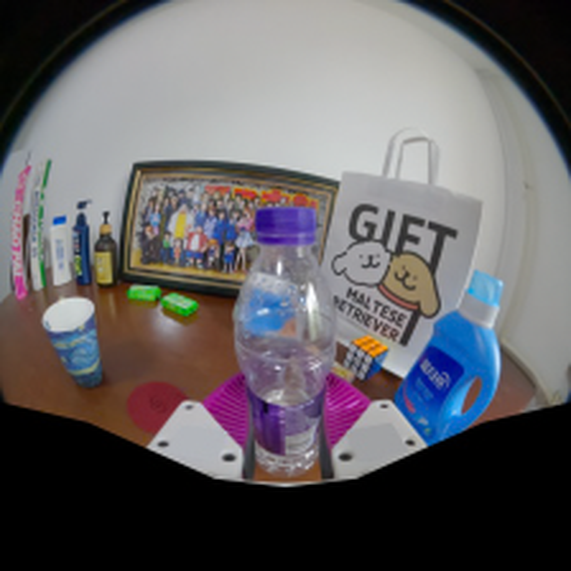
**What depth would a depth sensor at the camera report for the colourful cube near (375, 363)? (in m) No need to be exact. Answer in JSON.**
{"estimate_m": 0.34}

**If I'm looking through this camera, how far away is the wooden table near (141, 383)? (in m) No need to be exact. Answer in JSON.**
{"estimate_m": 0.24}

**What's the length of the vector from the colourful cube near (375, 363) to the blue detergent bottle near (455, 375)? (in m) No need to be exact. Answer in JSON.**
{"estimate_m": 0.17}

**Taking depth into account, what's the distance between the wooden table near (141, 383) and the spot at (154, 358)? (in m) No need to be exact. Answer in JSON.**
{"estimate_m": 0.06}

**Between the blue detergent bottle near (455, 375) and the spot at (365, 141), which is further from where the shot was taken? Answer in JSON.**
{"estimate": "spot at (365, 141)"}

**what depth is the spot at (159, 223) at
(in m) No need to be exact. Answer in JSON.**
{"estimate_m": 0.51}

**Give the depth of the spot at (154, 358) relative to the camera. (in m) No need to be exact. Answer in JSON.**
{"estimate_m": 0.30}

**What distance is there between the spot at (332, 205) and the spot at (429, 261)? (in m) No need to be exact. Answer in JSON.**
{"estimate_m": 0.32}

